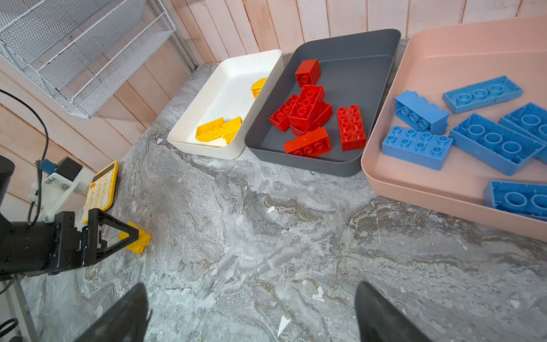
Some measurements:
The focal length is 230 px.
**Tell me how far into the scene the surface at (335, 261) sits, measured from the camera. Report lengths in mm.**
~267 millimetres

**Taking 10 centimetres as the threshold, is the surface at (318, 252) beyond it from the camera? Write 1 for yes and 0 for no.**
1

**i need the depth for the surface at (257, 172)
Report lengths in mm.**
~381 millimetres

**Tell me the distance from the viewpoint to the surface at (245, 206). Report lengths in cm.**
~34.9 centimetres

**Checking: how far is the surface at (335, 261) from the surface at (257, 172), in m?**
~0.177 metres

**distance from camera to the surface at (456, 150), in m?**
~0.289 metres

